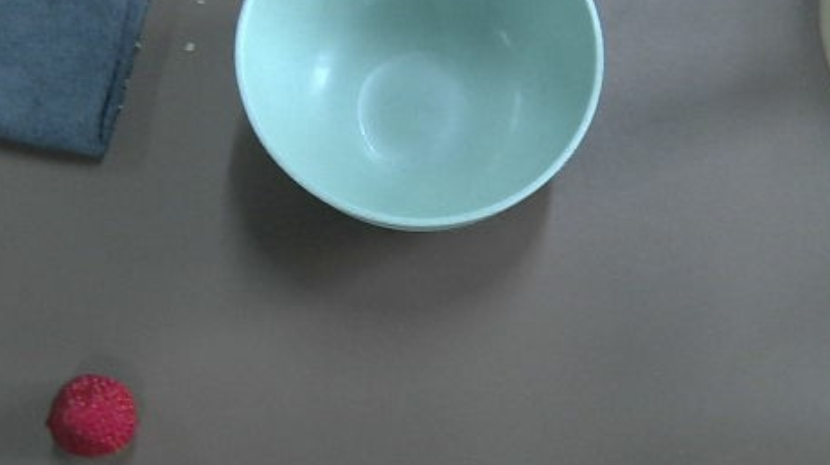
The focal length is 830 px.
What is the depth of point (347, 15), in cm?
34.4
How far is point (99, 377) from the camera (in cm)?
31.7
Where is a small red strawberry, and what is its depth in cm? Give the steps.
Pixel: (92, 422)
Edges: (91, 374), (91, 455)
Apparent size = 455 - 374 = 81 px
True size: about 3.0 cm
Distance = focal length * true size / apparent size = 830 * 3.0 / 81 = 30.7 cm
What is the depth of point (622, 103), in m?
0.36
